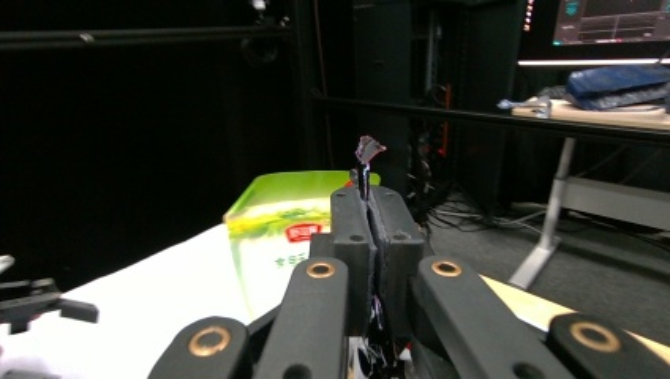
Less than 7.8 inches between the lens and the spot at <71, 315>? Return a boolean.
false
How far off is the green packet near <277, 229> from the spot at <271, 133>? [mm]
1281
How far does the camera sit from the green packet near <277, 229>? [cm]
34.3
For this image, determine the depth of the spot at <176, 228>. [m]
1.356
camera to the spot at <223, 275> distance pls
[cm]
52.8
